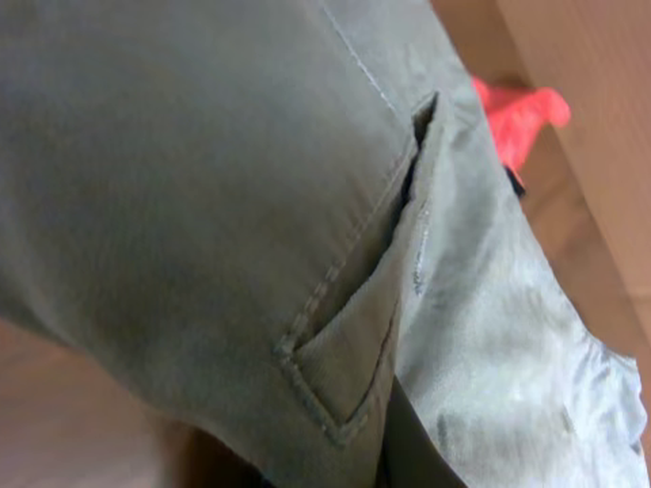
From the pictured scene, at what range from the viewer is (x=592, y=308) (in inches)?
13.73

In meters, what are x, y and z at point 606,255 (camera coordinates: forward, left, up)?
(0.366, -0.241, -0.010)

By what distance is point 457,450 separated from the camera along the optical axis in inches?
9.74

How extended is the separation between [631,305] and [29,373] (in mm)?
432

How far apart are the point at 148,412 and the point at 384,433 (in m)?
0.184

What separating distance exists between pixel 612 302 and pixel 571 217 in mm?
82

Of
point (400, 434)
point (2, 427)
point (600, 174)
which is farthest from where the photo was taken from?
point (600, 174)

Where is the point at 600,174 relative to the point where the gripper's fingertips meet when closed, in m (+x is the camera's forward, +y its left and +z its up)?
(0.250, -0.219, 0.091)

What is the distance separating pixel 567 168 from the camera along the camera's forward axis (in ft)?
1.181

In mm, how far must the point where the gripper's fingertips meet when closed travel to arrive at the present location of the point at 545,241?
298

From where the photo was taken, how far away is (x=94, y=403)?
0.206m

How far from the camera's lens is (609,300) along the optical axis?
0.360m

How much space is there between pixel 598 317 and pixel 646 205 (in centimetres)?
9.6

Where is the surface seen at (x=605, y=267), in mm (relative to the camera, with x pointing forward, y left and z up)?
(363, -238, -20)

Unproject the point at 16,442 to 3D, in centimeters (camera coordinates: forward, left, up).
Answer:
(19.3, 13.2, -8.5)

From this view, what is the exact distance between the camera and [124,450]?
0.681ft

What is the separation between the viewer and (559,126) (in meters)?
0.356

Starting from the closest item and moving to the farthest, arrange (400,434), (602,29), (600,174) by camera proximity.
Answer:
(400,434)
(602,29)
(600,174)

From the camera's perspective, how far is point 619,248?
360 mm

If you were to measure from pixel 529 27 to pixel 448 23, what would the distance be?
7.1 centimetres

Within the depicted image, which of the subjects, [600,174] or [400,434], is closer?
[400,434]

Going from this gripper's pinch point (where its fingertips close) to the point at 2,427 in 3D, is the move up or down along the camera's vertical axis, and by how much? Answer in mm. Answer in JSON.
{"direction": "down", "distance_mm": 44}

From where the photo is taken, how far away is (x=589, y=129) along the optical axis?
33.7 centimetres

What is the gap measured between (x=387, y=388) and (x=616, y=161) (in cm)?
34.3

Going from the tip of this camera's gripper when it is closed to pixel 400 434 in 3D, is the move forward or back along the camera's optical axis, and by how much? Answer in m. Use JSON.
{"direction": "back", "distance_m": 0.030}

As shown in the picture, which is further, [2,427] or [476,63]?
[476,63]
